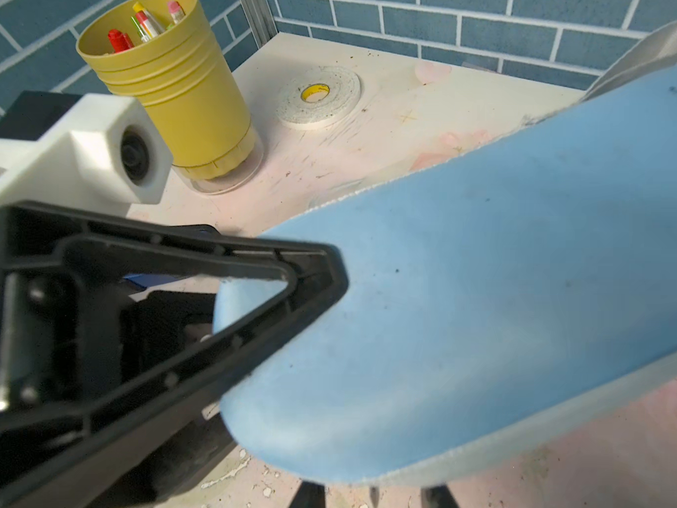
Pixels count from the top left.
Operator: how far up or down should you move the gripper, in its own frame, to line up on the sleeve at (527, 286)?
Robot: 47 millimeters up
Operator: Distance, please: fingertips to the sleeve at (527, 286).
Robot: 67 millimeters
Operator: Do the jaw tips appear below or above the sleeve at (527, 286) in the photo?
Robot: below
